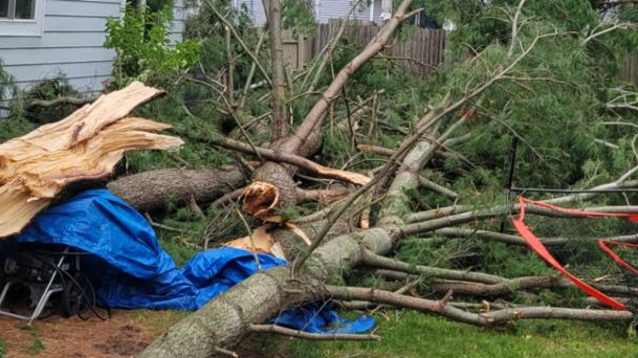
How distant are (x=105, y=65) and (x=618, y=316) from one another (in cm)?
852

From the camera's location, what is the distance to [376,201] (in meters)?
7.93

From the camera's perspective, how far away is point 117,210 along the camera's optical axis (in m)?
7.01

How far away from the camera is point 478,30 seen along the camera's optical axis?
35.8 ft

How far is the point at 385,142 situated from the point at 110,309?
141 inches

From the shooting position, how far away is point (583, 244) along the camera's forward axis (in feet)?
24.6

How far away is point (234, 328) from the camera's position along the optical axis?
5703 mm

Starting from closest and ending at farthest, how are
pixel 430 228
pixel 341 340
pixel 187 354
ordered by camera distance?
1. pixel 187 354
2. pixel 341 340
3. pixel 430 228

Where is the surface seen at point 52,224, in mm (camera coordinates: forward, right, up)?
(6689, -1603, -277)

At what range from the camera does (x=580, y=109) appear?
8.80 meters

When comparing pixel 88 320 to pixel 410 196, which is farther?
pixel 410 196

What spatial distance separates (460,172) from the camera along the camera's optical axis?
9154 mm

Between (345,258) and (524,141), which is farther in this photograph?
(524,141)

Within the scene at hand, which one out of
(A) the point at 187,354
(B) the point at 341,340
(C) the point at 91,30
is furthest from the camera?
(C) the point at 91,30

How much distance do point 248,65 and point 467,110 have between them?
3323 millimetres

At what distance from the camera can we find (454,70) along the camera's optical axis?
9.01 m

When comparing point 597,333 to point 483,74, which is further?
point 483,74

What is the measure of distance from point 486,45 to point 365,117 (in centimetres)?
158

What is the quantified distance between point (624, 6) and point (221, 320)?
1639 cm

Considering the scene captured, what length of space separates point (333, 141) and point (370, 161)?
1.23ft

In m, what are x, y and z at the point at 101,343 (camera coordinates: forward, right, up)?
(6.34, -1.25, -0.95)

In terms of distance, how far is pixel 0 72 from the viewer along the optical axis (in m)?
9.21

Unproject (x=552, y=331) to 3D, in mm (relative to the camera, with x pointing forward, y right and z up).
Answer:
(6823, 1494, -977)
